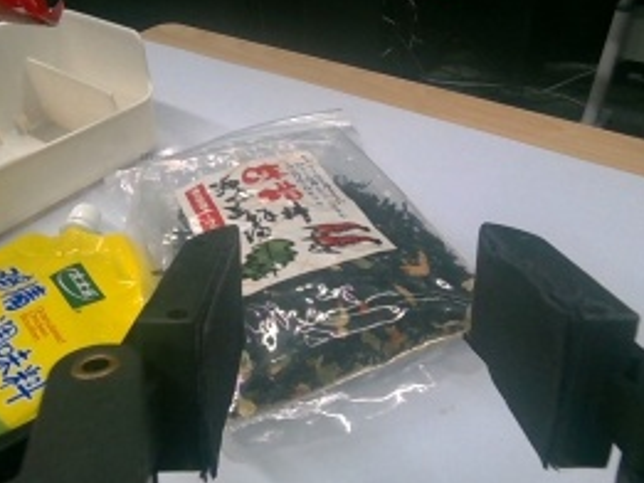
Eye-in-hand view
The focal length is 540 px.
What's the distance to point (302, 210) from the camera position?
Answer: ~32.5cm.
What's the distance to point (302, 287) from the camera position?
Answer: ~27.4cm.
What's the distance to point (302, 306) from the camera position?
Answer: ~26.6cm.
